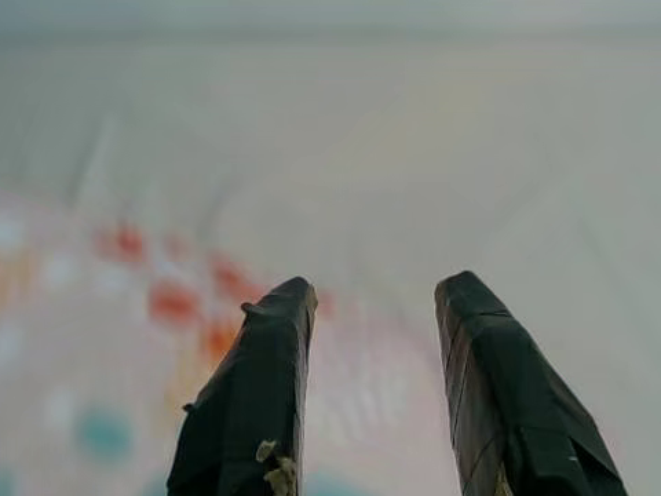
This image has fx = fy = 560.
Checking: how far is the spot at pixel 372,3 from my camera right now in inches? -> around 34.2 inches
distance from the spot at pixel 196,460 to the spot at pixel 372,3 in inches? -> around 35.6 inches
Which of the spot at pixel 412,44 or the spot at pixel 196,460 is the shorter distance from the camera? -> the spot at pixel 196,460
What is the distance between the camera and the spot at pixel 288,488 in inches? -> around 2.6 inches
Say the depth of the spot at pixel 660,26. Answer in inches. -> around 35.0 inches
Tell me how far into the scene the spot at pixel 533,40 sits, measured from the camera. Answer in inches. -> around 34.3 inches
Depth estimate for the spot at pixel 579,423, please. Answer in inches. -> around 2.7 inches
